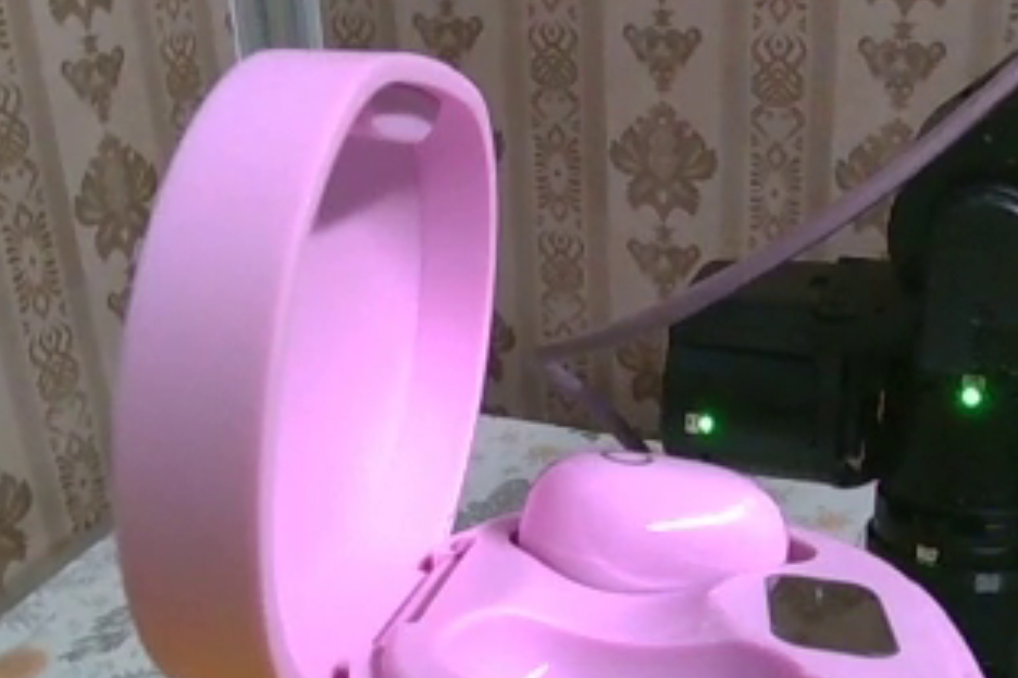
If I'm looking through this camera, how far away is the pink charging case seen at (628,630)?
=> 8.9 centimeters.
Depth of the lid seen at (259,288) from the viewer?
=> 7.7 centimeters.
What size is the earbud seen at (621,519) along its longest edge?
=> 2.1 centimeters.
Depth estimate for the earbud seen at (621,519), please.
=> 9.7 centimeters.
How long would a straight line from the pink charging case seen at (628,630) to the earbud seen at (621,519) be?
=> 1.0 centimeters.
